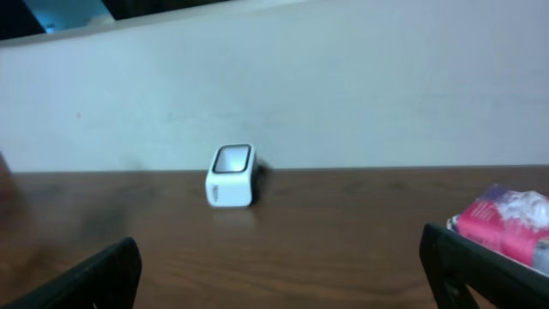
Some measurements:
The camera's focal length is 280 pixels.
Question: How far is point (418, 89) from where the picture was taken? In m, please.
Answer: around 0.540 m

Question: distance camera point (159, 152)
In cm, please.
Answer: around 72.9 cm

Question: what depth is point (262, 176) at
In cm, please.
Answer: around 64.3 cm

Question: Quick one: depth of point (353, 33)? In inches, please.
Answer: around 20.7 in

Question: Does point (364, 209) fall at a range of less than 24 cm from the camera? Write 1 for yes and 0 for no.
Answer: 0

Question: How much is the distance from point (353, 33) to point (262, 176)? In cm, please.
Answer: around 35.2 cm

